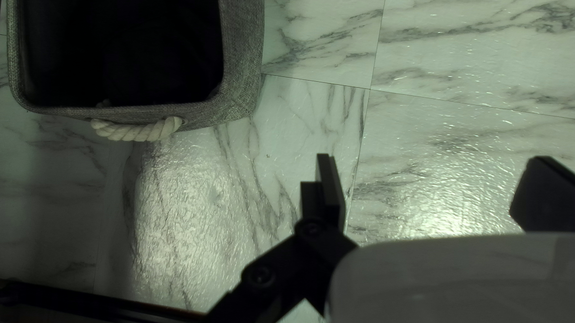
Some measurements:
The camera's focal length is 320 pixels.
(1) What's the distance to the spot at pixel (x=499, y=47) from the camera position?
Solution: ~15.0 inches
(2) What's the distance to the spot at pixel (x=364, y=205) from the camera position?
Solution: ~15.7 inches
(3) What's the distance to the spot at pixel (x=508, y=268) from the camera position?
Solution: ~2.7 inches
